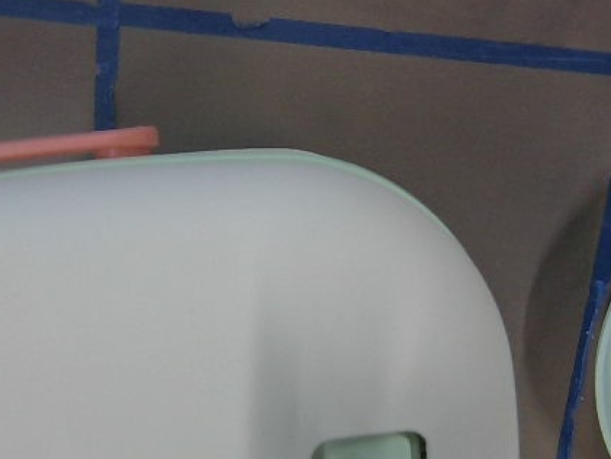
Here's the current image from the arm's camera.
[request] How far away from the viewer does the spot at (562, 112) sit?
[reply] I'd estimate 31.6 cm.
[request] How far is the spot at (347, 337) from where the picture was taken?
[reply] It's roughly 14.7 cm from the lens.
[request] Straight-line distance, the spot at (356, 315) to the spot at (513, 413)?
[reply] About 5.0 cm, straight-line.
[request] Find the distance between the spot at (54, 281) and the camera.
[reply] Roughly 14.4 cm.
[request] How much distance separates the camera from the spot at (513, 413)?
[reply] 16.2 cm, roughly.
